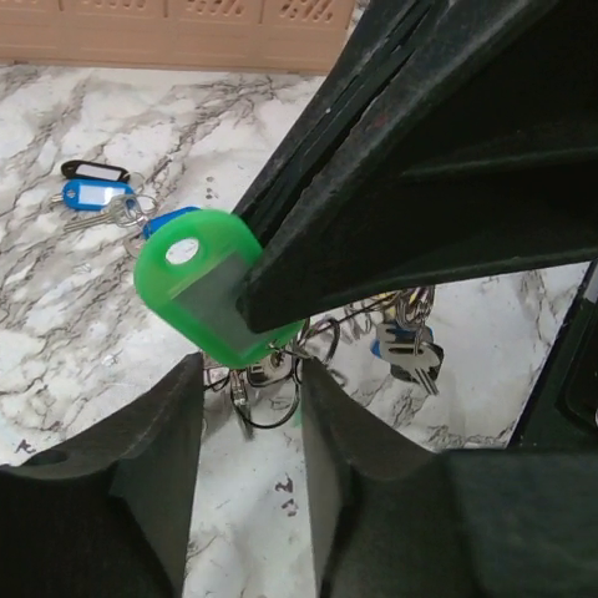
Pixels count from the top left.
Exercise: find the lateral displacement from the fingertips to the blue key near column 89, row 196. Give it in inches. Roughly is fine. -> Relative to the jaws, the side-to-side position of the blue key near column 89, row 196 is 5 in to the left.
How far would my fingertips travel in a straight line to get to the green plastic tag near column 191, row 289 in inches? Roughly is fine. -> The straight-line distance between the gripper tips and the green plastic tag near column 191, row 289 is 3 in.
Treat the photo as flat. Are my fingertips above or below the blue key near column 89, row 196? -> The fingertips appear below the blue key near column 89, row 196 in the photo.
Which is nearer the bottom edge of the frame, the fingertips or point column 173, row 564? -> Point column 173, row 564 is nearer the bottom of the frame than the fingertips.
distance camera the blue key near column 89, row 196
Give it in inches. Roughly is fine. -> The range from the camera to the blue key near column 89, row 196 is 13 in.
